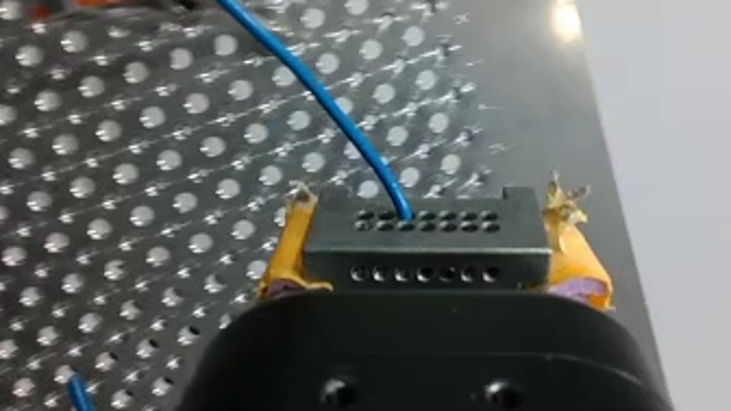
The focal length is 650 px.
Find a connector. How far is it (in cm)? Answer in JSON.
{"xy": [423, 255], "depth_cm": 11.5}
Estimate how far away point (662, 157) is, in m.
0.32
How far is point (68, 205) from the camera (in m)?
0.29
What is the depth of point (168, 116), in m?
0.29
